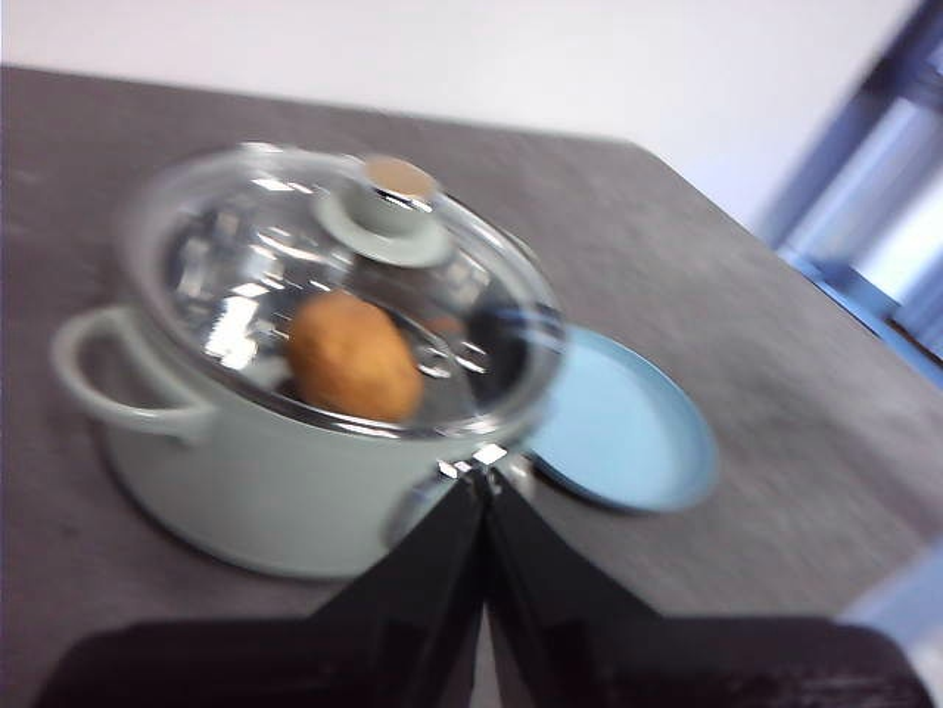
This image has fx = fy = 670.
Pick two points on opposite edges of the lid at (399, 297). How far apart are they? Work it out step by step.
Real size ≈ 23.7 cm
Edge pixels: (125, 269), (559, 314)
Apparent size = √((559 - 125)² + (314 - 269)²) = 436 px
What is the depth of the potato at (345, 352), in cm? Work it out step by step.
Real size ≈ 7.5 cm
Edge pixels: (289, 338), (418, 371)
Apparent size = √((418 - 289)² + (371 - 338)²) = 133 px
Distance = focal length · real size / apparent size = 670 · 7.5 / 133 = 37.8 cm
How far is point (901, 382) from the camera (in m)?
0.855
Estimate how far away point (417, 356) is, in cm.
43.5
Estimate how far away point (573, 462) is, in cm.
50.9
